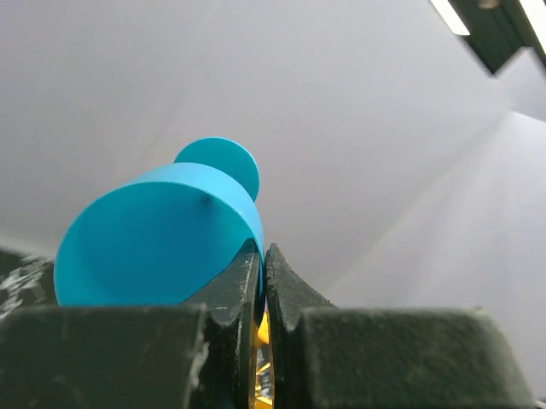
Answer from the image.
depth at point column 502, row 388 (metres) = 0.029
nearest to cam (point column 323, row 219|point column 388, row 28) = point column 388, row 28
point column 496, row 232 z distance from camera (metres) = 0.831
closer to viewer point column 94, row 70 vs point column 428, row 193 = point column 94, row 70
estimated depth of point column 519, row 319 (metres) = 0.722
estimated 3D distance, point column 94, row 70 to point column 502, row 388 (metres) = 0.744
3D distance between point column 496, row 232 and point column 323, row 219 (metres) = 0.443
